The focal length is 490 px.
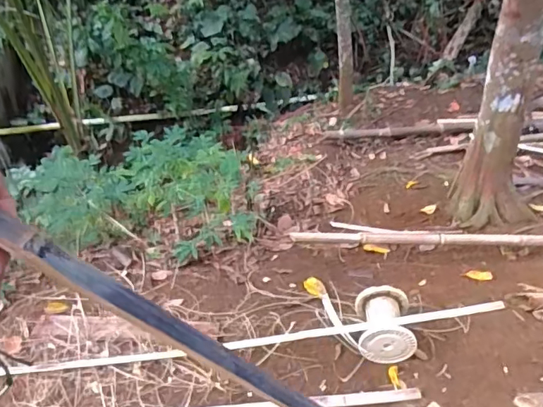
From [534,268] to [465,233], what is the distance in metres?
0.306

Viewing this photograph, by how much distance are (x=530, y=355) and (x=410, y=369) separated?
0.442 meters

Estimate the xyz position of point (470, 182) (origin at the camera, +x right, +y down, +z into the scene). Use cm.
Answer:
(92.0, -9.7, 225.4)

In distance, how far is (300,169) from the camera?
2809 millimetres

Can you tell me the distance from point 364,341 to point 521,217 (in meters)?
1.106

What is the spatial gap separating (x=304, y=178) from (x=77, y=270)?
8.194 ft

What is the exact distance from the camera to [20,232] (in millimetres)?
283

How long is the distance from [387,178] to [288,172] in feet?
1.831

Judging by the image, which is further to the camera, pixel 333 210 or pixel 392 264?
pixel 333 210

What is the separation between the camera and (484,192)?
7.297 ft

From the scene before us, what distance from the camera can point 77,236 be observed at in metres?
2.531

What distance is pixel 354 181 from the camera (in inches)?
108.10

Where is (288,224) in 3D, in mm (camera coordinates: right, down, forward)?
(88, 111, 2458)

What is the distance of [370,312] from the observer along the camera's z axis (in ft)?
5.675

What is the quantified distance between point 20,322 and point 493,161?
2.118 m

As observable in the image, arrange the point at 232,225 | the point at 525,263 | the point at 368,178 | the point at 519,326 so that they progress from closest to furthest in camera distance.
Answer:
the point at 519,326 < the point at 525,263 < the point at 232,225 < the point at 368,178

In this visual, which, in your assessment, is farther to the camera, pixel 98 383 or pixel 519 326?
pixel 519 326

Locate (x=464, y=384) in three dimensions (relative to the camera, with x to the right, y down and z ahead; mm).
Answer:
(664, 624, 1661)

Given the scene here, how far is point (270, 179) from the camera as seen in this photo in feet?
9.265

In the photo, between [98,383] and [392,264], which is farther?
[392,264]

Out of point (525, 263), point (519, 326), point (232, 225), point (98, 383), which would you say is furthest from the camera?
point (232, 225)

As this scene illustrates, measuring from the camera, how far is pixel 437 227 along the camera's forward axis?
231.6 cm

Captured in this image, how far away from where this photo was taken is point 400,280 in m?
2.073
